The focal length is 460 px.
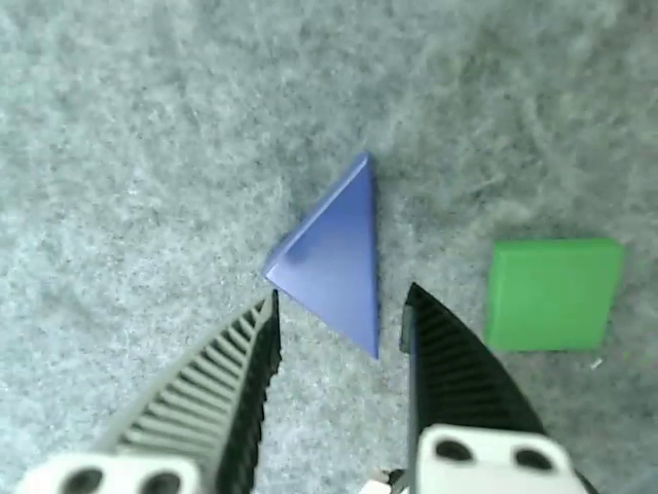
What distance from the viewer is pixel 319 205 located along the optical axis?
0.443 ft

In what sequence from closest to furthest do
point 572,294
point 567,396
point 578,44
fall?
point 578,44 < point 572,294 < point 567,396

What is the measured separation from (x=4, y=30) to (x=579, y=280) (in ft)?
0.57

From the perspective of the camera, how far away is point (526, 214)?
13.8 centimetres

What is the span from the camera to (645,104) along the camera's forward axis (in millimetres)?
124

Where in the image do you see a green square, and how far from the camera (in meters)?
(554, 293), 0.141 meters

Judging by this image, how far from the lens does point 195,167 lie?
0.437 feet

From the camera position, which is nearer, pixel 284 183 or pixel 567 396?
pixel 284 183

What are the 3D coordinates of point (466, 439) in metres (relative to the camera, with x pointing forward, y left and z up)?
(0.076, -0.023, -0.031)

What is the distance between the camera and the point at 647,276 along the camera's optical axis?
144 mm

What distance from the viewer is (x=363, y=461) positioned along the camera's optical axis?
178 mm

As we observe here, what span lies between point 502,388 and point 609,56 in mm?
91

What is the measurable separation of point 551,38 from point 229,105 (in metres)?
0.09

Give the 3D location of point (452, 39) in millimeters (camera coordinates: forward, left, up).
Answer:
(119, -32, 54)

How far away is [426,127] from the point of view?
128mm

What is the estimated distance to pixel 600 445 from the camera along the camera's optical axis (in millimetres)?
173

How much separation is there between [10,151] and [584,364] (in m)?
0.19

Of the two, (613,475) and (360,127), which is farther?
(613,475)

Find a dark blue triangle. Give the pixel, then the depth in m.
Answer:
(334,258), 0.139 m
